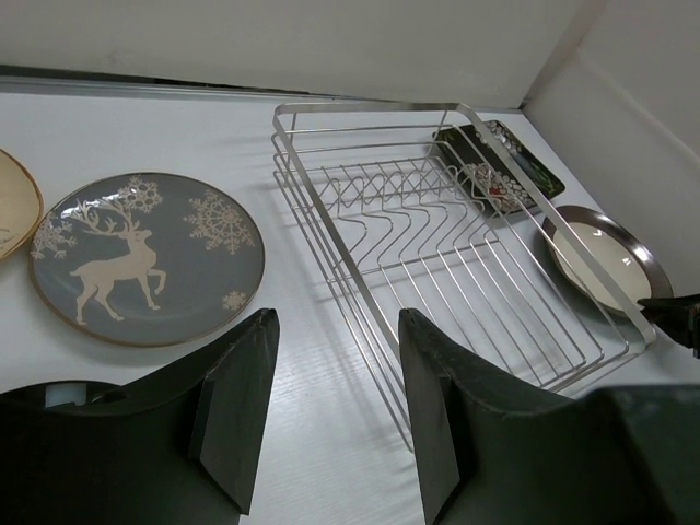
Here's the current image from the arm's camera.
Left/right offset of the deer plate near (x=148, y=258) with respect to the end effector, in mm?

left by 200

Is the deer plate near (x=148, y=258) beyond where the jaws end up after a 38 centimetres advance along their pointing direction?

no

